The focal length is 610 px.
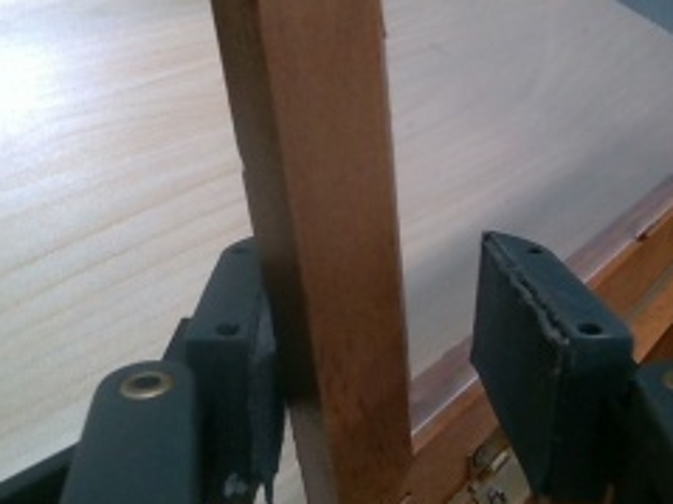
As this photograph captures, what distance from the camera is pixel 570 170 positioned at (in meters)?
0.126

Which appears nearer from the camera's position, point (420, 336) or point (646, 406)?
point (646, 406)

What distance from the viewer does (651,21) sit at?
0.450 feet

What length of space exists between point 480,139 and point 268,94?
47mm

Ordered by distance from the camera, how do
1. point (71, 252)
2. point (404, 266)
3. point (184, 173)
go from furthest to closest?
point (184, 173) → point (71, 252) → point (404, 266)

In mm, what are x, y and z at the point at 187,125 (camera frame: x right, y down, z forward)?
(-61, -52, 247)

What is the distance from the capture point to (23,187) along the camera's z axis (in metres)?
0.202

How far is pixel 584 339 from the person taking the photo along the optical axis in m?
0.069

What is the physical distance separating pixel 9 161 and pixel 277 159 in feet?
0.583

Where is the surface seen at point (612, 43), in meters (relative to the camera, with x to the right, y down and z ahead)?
(0.056, -0.043, 0.126)

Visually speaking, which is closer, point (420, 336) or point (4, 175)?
point (420, 336)

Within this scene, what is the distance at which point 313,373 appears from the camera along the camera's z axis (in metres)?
0.078

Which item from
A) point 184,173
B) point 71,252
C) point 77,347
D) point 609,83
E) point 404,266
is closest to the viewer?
point 404,266

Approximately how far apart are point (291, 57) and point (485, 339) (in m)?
0.053

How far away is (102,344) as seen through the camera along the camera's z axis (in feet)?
0.565

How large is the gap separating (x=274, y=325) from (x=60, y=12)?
0.257 meters

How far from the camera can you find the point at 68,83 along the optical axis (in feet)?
0.800

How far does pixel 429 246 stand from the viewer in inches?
3.79

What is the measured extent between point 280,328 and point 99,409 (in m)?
0.025

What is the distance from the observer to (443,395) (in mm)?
99

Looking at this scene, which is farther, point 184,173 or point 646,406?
point 184,173

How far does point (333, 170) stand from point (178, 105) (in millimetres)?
202

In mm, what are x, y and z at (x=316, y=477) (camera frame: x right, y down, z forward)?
(-3, 32, 87)
